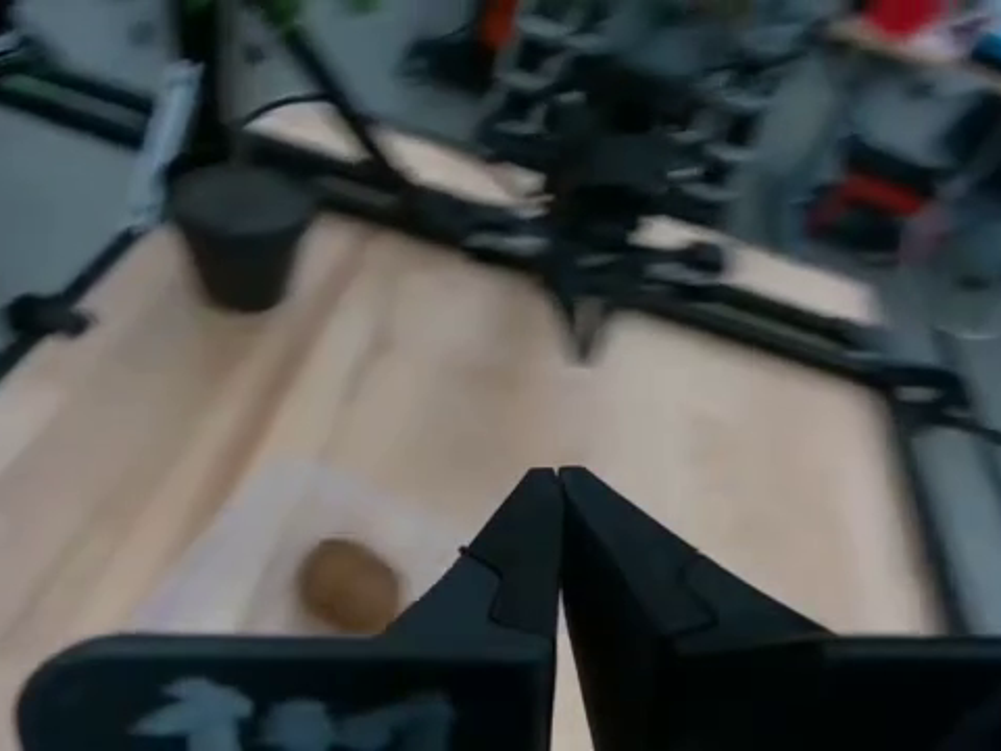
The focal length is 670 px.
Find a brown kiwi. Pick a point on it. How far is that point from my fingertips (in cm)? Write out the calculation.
Where the fingertips would meet: at (555, 491), depth ≈ 10.9 cm
Brown kiwi: at (349, 585), depth ≈ 38.4 cm
Ahead = object depth - fingertip depth = 38.4 - 10.9 = 27.5 cm
Right of the fingertips ≈ -9.1 cm
Down from the fingertips ≈ 10.1 cm
Straight-line distance = sqrt(ahead^2 + right^2 + down^2) = sqrt(27.5^2 + (-9.1)^2 + 10.1^2) = 30.7 cm
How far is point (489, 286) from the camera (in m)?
0.643
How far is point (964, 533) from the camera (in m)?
1.715
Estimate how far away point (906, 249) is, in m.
2.442
